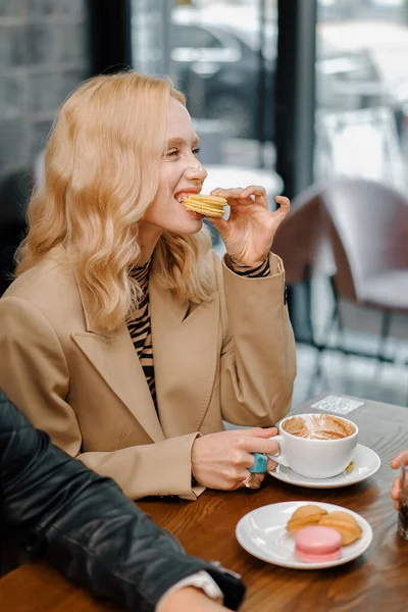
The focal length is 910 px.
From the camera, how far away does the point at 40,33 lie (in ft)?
14.8

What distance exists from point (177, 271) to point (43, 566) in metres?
0.82

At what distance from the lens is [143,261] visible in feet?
6.47

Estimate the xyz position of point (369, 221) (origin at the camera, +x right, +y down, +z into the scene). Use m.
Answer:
(0.74, -0.38, 4.07)

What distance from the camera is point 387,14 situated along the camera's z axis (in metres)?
4.47

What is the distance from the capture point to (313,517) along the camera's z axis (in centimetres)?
133

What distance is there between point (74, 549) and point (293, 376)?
2.75ft

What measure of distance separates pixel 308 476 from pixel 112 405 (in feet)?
1.44

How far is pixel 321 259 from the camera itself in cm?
408

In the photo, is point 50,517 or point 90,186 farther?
point 90,186

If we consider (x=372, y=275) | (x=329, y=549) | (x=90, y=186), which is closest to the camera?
(x=329, y=549)

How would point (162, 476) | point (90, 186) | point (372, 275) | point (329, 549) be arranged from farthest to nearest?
point (372, 275) → point (90, 186) → point (162, 476) → point (329, 549)

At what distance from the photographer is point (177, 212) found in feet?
6.17

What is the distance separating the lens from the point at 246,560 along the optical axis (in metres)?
1.30

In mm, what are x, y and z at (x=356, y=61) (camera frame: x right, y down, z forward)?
(771, -1235, 4590)

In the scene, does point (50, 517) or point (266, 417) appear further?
point (266, 417)

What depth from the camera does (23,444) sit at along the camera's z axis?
1.34 m

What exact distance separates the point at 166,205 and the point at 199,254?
8.4 inches

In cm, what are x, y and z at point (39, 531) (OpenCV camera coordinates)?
(-24, 33, 131)

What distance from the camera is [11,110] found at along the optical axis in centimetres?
445

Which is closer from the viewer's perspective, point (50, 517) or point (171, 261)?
point (50, 517)

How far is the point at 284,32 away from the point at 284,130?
0.48 metres

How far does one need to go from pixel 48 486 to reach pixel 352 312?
3.60m
